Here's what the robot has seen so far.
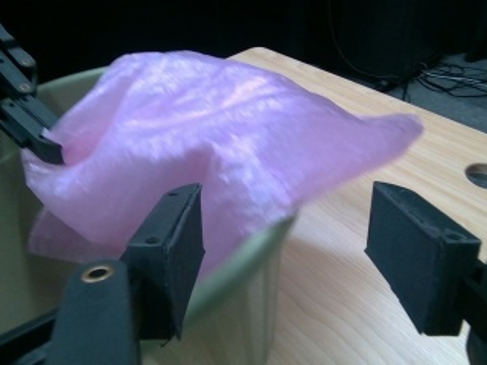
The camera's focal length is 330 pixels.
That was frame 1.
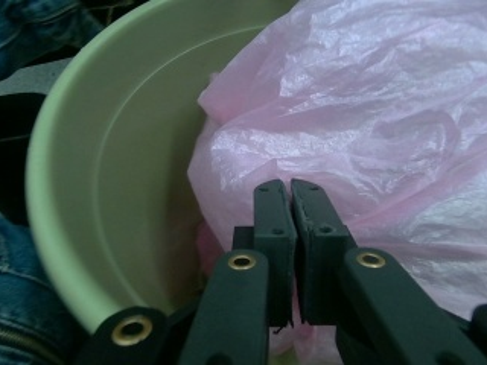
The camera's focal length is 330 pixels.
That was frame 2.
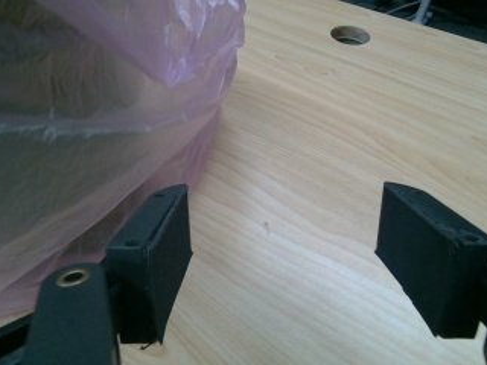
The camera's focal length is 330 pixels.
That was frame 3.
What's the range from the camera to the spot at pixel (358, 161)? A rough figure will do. 272 millimeters
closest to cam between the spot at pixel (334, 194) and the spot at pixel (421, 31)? the spot at pixel (334, 194)
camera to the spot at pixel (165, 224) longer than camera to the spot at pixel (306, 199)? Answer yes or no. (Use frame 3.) no
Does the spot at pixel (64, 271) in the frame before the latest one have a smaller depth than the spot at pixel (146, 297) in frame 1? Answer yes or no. no
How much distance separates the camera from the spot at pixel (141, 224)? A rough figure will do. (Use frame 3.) 78 millimeters
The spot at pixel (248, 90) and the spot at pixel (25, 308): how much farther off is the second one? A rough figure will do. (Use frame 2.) 74 millimeters
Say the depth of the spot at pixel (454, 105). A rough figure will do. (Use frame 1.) 1611 millimeters
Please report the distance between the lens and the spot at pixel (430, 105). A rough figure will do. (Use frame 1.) 1636 millimeters
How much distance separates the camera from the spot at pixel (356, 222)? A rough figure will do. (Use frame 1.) 361 millimeters
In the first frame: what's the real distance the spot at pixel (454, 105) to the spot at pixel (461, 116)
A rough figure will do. 96 millimeters
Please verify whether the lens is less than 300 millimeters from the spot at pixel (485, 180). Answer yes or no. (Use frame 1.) no
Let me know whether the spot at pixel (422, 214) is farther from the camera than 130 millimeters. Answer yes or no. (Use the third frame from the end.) no
